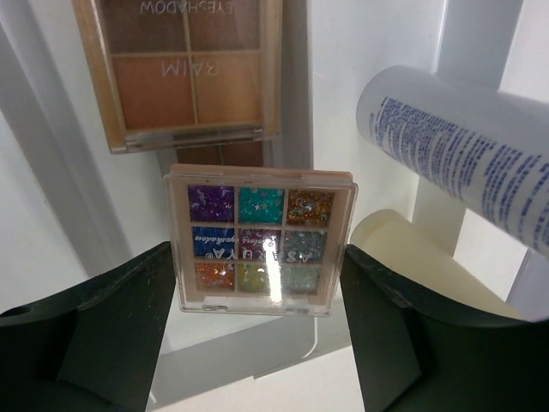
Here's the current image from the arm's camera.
If the white bottle seen at x=475, y=141 were moved halfway toward the nine-pan glitter eyeshadow palette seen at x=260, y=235, would it then be left of the nine-pan glitter eyeshadow palette in the camera's view? no
Seen from the camera, which direction should I sweep my arm to get from the nine-pan glitter eyeshadow palette over to the white bottle seen at x=475, y=141: left or right? right
